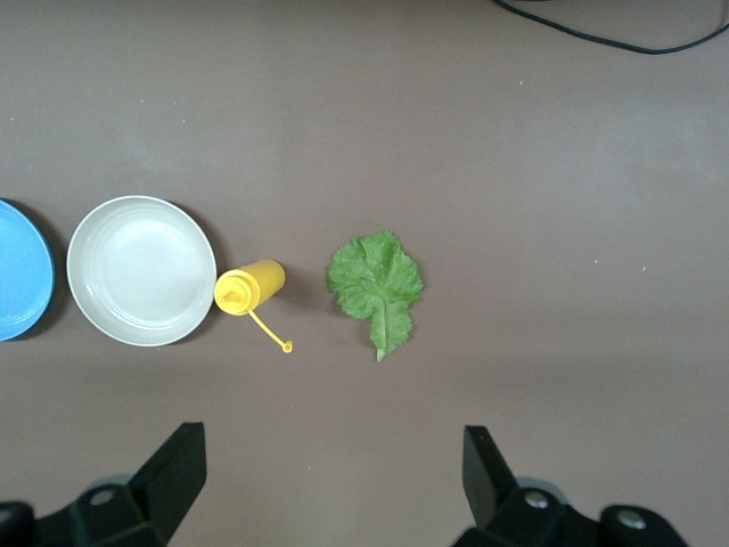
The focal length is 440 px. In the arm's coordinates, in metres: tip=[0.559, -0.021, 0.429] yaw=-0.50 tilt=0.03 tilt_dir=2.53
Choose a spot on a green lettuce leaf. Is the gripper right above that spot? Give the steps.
Green lettuce leaf: at (373, 278)
Going straight down, the gripper lands at: (366, 285)
Error right in the picture ~ 0.009 m
Error up in the picture ~ 0.010 m
Picture right, in the arm's axes = (cos(yaw), sin(yaw)) = (cos(-0.50), sin(-0.50)) = (0.878, -0.479)
Picture up, in the arm's axes = (-sin(yaw), cos(yaw)) = (0.479, 0.878)
Move = error right * picture right + error up * picture up = 0.009 * (0.878, -0.479) + 0.010 * (0.479, 0.878) = (0.013, 0.004) m
New position = tip + move = (0.559, -0.021) + (0.013, 0.004) = (0.572, -0.017) m
Distance to move = sqrt(0.013**2 + 0.004**2) = 0.014 m
Lined up (within 0.02 m)? 0.014 < 0.02, so yes
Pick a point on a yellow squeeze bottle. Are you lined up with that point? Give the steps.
Yellow squeeze bottle: at (244, 287)
Going straight down, the gripper lands at: (366, 285)
Error right in the picture ~ -0.118 m
Error up in the picture ~ 0.018 m
Picture right, in the arm's axes = (cos(yaw), sin(yaw)) = (cos(-0.50), sin(-0.50)) = (0.878, -0.479)
Picture up, in the arm's axes = (-sin(yaw), cos(yaw)) = (0.479, 0.878)
Move = error right * picture right + error up * picture up = -0.118 * (0.878, -0.479) + 0.018 * (0.479, 0.878) = (-0.095, 0.072) m
New position = tip + move = (0.559, -0.021) + (-0.095, 0.072) = (0.464, 0.051) m
Distance to move = sqrt((-0.095)**2 + 0.072**2) = 0.119 m
Lined up (within 0.02 m)? 0.119 >= 0.02, so no
